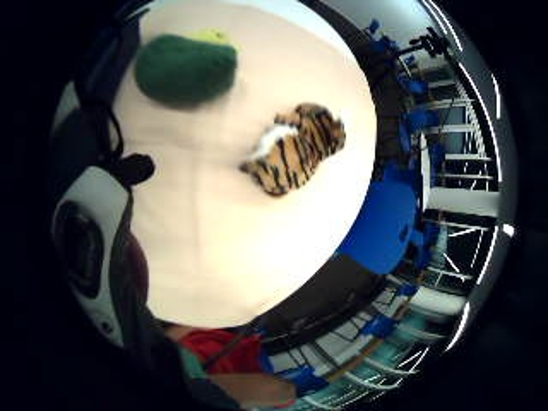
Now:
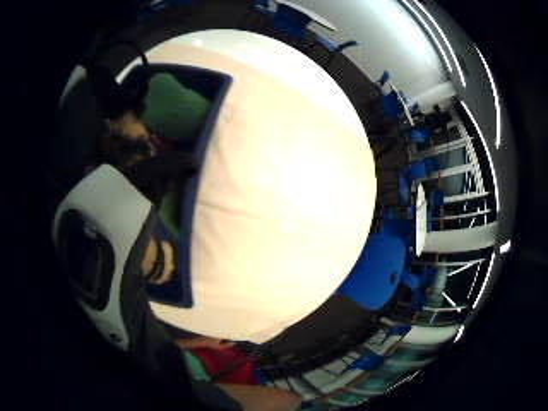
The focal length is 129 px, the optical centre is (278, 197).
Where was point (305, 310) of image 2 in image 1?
[296, 281]
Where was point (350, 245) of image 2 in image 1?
[348, 190]
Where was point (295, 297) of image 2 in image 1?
[277, 265]
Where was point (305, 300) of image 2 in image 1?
[293, 268]
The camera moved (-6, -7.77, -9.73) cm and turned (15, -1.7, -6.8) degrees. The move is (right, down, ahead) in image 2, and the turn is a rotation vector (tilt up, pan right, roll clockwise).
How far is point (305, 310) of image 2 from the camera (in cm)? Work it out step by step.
Match in image 1: (296, 281)
Lens distortion: too large to triangulate
Estimated depth ≈ 30.5 cm
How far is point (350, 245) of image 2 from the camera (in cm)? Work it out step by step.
Match in image 1: (348, 190)
Lens distortion: too large to triangulate
Estimated depth ≈ 35.6 cm
